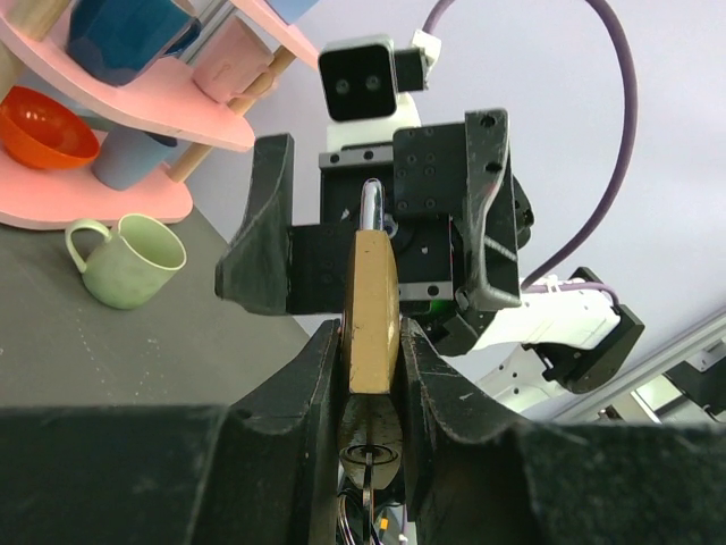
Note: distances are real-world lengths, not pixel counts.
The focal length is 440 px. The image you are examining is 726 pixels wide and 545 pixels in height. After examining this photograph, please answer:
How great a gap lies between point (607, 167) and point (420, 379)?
0.817 m

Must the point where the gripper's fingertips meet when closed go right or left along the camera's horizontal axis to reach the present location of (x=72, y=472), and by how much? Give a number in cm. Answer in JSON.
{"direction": "left", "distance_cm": 2.2}

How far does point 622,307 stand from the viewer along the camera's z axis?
462 mm

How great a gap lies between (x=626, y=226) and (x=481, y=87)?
1.178ft

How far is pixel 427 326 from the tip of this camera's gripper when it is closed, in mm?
185

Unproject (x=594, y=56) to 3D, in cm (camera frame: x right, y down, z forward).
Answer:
(37.6, -36.0, 72.9)

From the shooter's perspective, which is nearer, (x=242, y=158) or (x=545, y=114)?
(x=545, y=114)

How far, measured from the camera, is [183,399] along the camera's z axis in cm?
52.7

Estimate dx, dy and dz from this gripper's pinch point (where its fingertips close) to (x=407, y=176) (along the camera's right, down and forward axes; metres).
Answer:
(0.020, -0.070, 0.086)

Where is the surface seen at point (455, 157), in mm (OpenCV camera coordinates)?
(45, -60, 231)

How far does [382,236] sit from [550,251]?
774 millimetres

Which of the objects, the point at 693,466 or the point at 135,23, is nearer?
the point at 693,466

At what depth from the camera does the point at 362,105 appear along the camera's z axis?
26.0 cm

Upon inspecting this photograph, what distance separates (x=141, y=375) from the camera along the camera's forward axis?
0.502 metres

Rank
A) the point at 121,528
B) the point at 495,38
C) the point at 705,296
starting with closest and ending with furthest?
the point at 121,528 → the point at 495,38 → the point at 705,296

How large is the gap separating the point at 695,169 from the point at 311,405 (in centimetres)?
90.3

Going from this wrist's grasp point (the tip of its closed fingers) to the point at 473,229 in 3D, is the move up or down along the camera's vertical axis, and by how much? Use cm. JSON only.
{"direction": "up", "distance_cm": 3.5}

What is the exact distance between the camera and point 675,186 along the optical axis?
2.499 ft

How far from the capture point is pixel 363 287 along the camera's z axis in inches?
4.29

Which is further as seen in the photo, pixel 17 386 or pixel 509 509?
pixel 17 386

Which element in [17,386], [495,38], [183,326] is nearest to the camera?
[17,386]

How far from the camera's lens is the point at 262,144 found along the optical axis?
0.804ft

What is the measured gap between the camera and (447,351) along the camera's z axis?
35.3 centimetres

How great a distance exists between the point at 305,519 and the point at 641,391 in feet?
3.443

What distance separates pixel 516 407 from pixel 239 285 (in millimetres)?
466

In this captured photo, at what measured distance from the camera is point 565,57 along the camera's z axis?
73.6 cm

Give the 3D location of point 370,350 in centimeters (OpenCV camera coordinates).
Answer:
(0.0, 1.7, 9.8)
